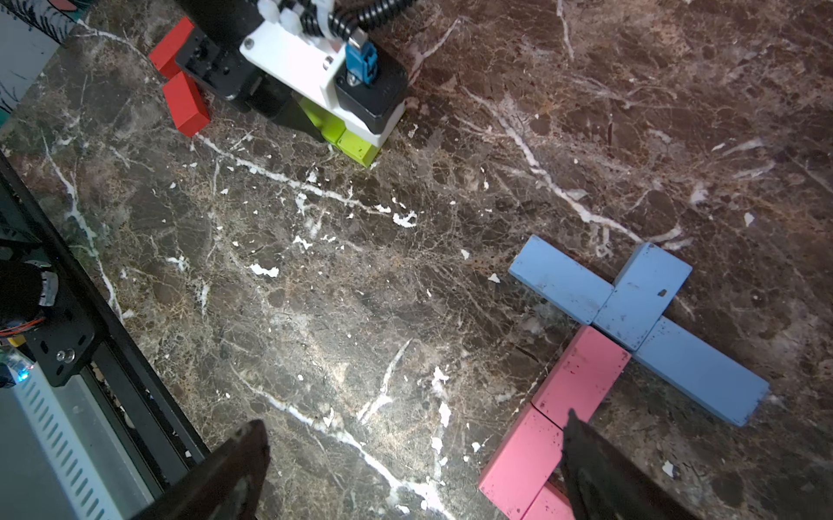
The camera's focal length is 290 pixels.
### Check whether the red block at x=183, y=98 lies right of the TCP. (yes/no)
no

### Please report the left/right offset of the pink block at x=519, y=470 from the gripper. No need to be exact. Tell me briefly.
Something like 7 cm right.

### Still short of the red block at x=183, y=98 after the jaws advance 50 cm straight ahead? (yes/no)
no

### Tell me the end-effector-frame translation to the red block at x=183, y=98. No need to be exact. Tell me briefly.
You'd move 24 cm left, 10 cm up and 28 cm forward.

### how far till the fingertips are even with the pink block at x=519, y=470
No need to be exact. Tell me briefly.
5 cm.

